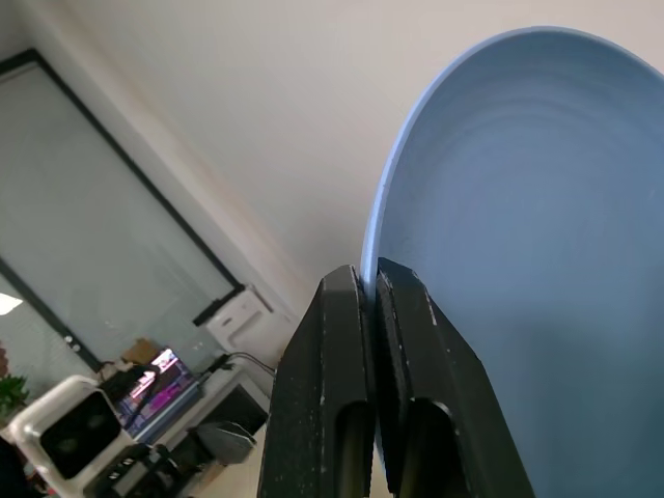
I wonder if point column 382, row 273 is further away from the camera than point column 474, row 313.
a: No
b: Yes
Answer: a
Is point column 543, row 125 nearer than 30 cm to the camera or not?
a: No
b: Yes
Answer: b
Is the camera more than 40 cm away from point column 611, row 197?
a: Yes
b: No
Answer: b
What is the direct line distance between point column 543, row 125 and point column 64, row 425?
a: 13.4 cm
b: 61.0 cm
c: 28.6 cm
Answer: c
I want to know how far point column 481, row 194 is from the camera.
a: 4.3 cm
b: 7.6 cm
c: 13.3 cm
d: 23.3 cm
Answer: c
